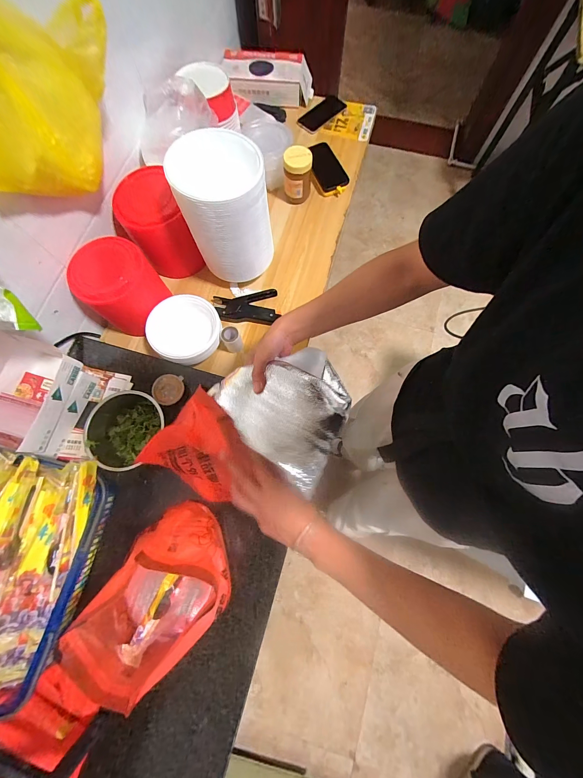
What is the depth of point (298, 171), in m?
0.729
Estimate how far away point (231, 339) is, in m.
0.651
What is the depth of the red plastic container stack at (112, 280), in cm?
64.7
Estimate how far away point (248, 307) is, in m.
0.694
